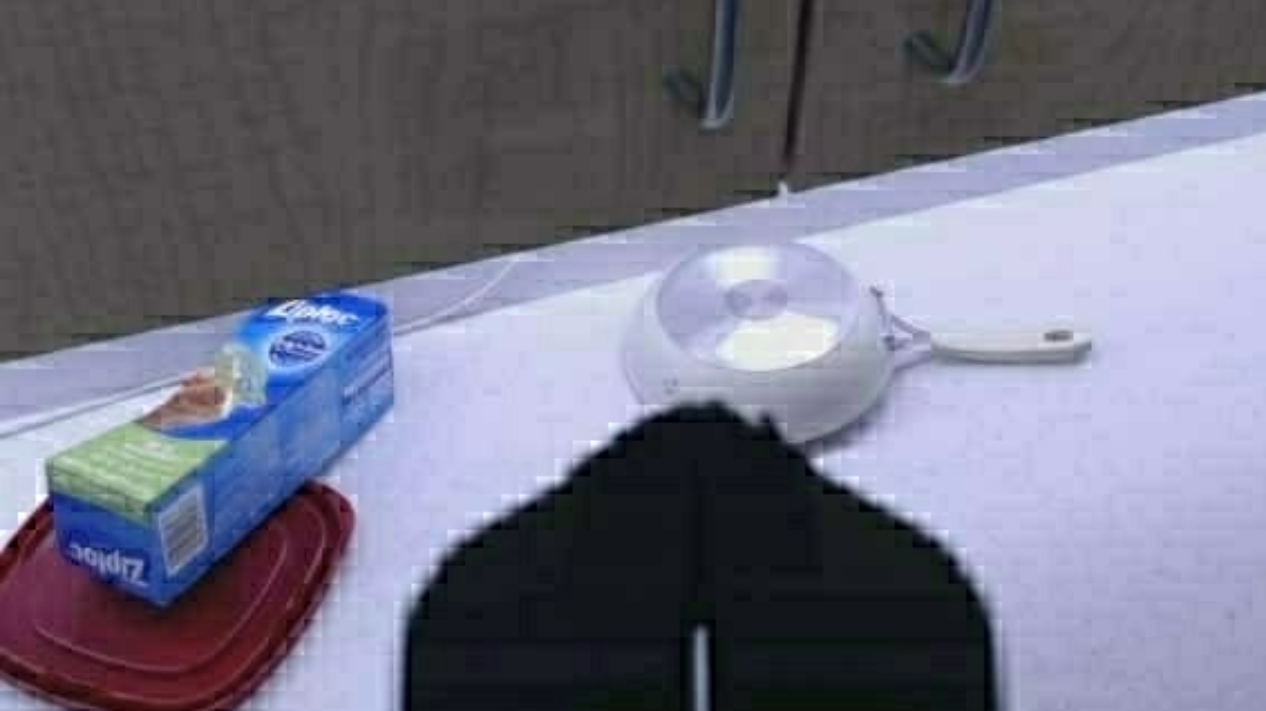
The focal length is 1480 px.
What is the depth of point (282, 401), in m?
0.710
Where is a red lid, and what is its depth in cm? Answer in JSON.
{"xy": [86, 647], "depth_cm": 67.6}
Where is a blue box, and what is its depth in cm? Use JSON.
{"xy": [157, 497], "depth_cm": 64.7}
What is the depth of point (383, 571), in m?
0.727
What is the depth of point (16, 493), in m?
0.752
